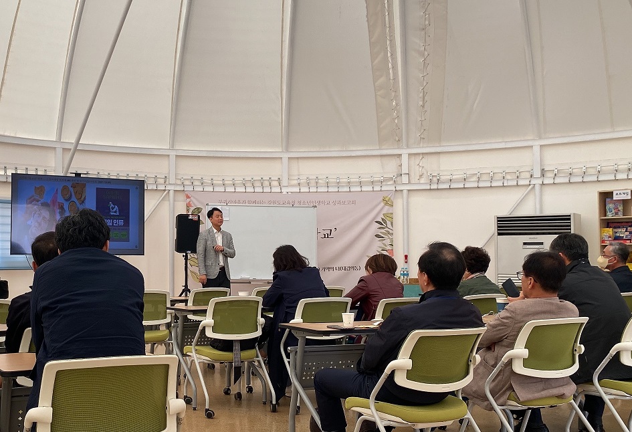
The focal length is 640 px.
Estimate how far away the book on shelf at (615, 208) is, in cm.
883.6
